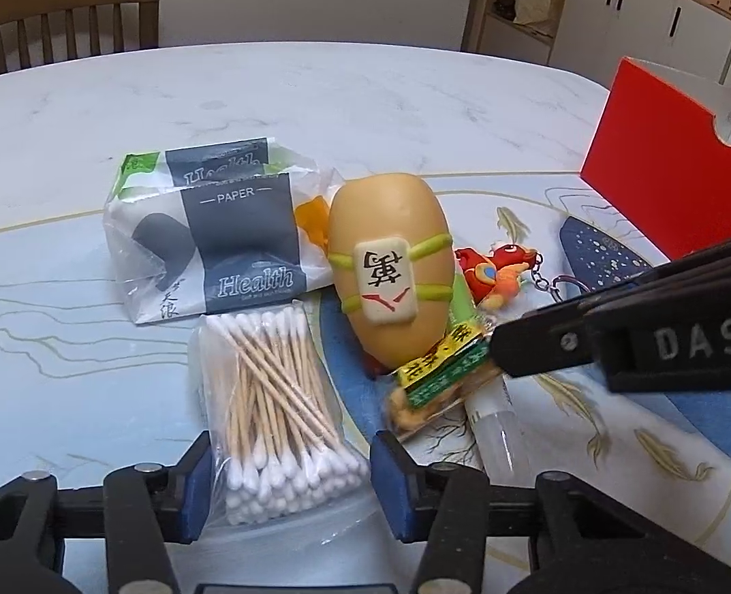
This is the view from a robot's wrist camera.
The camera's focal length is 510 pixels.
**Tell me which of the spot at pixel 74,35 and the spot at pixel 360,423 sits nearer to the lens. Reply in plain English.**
The spot at pixel 360,423 is the nearer one.

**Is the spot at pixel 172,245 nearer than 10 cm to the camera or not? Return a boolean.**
false

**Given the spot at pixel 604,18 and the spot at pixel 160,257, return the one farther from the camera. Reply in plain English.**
My answer is the spot at pixel 604,18.

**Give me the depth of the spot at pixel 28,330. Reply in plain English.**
Roughly 18.7 cm from the viewpoint.

